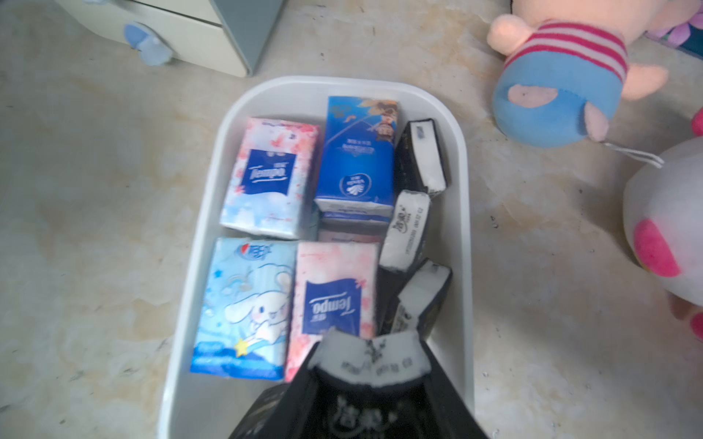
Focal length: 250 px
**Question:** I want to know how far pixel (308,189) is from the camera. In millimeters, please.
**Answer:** 163 mm

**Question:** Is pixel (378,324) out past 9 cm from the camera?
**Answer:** Yes

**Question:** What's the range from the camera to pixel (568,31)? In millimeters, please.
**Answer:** 183 mm

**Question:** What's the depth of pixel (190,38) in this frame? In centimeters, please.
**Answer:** 20.8 cm

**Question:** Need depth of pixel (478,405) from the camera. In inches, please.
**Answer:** 7.4 in

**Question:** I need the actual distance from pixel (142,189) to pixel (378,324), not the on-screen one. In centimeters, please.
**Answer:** 23.2 cm

